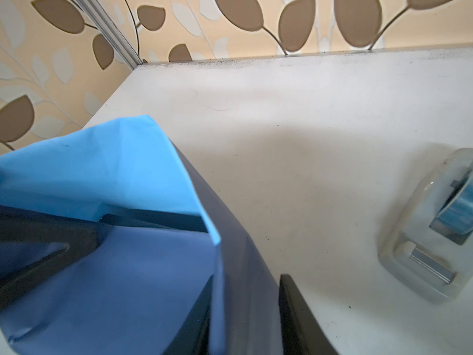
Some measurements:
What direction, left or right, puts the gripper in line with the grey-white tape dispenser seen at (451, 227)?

right

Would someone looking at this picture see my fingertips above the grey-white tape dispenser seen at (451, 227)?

no

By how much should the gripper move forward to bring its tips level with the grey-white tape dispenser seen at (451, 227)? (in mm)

61

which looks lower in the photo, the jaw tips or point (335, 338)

point (335, 338)

